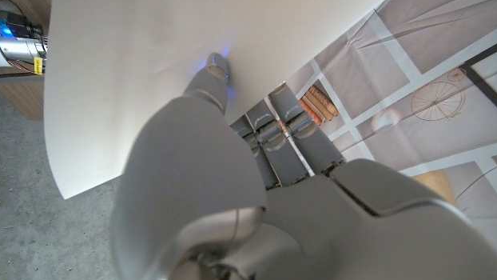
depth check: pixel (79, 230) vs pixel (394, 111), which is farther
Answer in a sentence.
Pixel (79, 230), it's more distant.
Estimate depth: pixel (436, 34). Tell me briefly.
Roughly 12.1 inches from the viewpoint.
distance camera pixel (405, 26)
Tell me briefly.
13.3 inches, roughly.
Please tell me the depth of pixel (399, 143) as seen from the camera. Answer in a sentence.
Its depth is about 15.2 inches.
